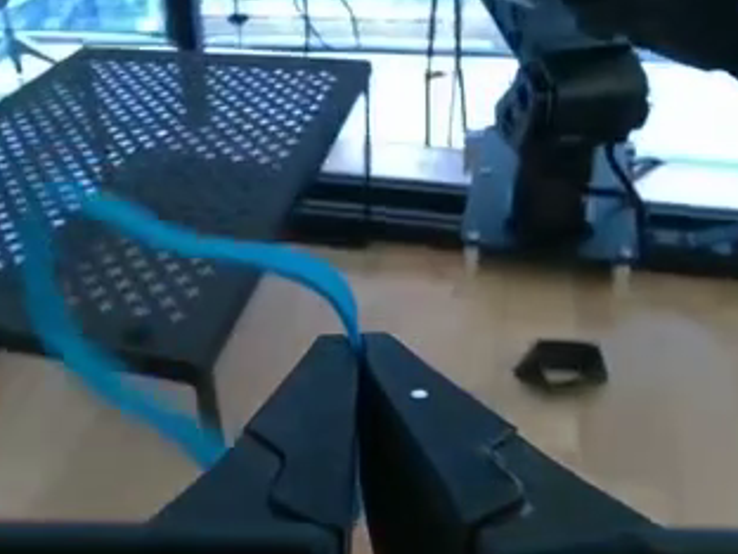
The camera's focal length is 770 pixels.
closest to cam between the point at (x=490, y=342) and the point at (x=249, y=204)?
The point at (x=249, y=204).
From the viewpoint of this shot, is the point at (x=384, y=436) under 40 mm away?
No.
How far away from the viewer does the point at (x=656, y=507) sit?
Roughly 418 mm.
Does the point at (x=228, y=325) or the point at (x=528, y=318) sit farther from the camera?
The point at (x=528, y=318).
